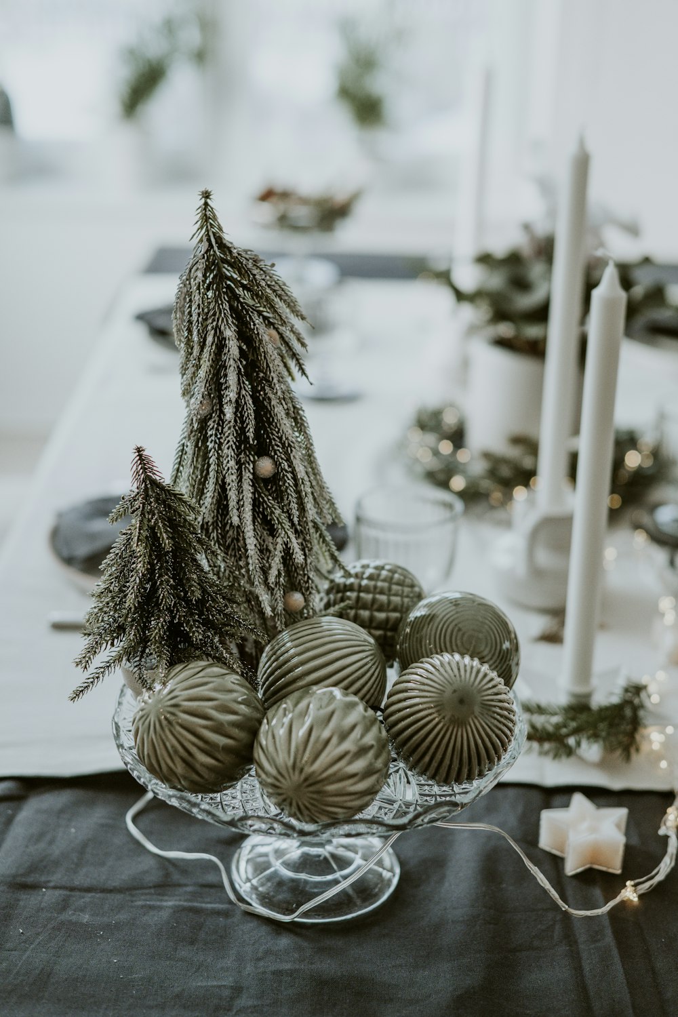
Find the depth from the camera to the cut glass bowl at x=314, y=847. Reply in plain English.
Looking through the camera, the cut glass bowl at x=314, y=847 is about 102 centimetres away.

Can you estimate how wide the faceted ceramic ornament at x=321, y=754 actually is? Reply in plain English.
From the image, the width of the faceted ceramic ornament at x=321, y=754 is estimated at 7 centimetres.

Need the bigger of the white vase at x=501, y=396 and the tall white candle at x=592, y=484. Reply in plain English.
Comparing the real dimensions of the white vase at x=501, y=396 and the tall white candle at x=592, y=484, the bigger is the tall white candle.

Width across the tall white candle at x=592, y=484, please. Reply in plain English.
To grasp the tall white candle at x=592, y=484, the gripper must open about 2 centimetres.

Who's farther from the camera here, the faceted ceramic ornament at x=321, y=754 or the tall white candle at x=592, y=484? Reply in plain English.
Of the faceted ceramic ornament at x=321, y=754 and the tall white candle at x=592, y=484, the one farther from the camera is the tall white candle.

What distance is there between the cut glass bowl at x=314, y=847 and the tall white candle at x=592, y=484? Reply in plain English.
The distance from the cut glass bowl at x=314, y=847 to the tall white candle at x=592, y=484 is 31 centimetres.

